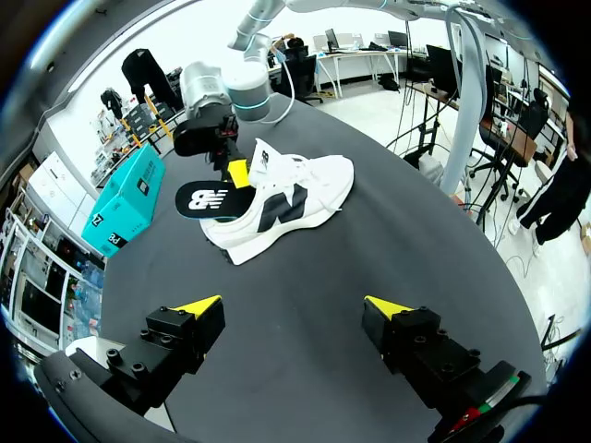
Tell me how far into the scene the shoe at x=295, y=197 sits, measured from the camera. A rough figure will do. Reply in plain English. Answer: The camera is 305 millimetres from the shoe at x=295, y=197.
What's the z-distance of the spot at x=448, y=245 from the camera? A rough figure will do. Reply in plain English. Answer: Its depth is about 247 millimetres.
Please report the distance between the lens and the spot at x=222, y=381. A rough figure will do. Reply in plain English. Answer: It's about 213 millimetres away.
Which one's nearer, the spot at x=275, y=188 or the spot at x=370, y=75? Reply in plain English. Answer: The spot at x=275, y=188 is closer.
